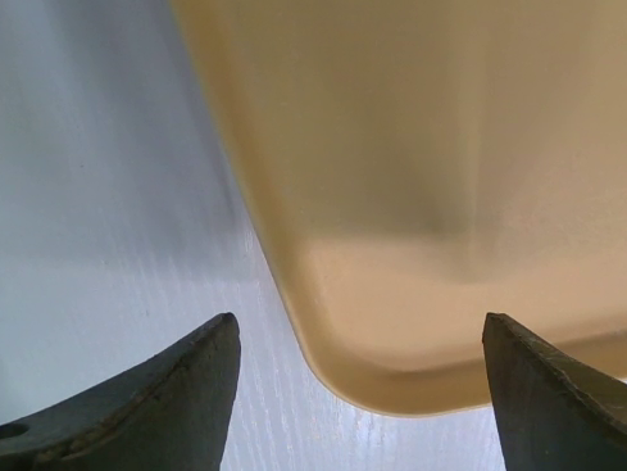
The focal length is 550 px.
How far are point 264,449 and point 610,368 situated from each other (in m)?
0.125

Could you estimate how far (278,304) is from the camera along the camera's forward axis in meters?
0.169

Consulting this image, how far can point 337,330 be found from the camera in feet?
0.565

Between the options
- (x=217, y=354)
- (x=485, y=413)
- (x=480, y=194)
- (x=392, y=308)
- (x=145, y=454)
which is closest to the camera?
(x=145, y=454)

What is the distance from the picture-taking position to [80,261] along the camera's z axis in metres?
0.165

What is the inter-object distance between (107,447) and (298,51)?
9.4cm

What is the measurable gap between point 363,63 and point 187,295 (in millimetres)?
86

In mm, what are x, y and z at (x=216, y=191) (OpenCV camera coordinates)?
(-26, -12, 152)

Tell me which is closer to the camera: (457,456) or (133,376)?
(133,376)

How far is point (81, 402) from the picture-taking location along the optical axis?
3.57 inches

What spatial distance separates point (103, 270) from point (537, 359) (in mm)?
123

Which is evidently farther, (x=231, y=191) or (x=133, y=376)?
(x=231, y=191)

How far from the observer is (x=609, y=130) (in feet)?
0.445

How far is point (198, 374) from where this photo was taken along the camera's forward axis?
0.111m

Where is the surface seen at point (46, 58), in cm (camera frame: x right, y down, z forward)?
(-6.2, -4.1, 13.7)

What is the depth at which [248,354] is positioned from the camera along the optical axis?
0.590ft

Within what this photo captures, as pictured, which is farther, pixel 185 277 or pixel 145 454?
pixel 185 277

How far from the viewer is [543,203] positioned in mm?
147

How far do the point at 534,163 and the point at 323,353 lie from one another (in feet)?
0.277

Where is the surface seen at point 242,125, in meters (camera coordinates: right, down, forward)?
(-0.017, -0.027, 0.141)

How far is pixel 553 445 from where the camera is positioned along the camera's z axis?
8.9cm

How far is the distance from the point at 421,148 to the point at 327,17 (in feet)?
0.128

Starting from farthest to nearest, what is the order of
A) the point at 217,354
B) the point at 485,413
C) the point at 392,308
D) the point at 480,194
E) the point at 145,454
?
the point at 485,413 > the point at 392,308 > the point at 480,194 > the point at 217,354 > the point at 145,454
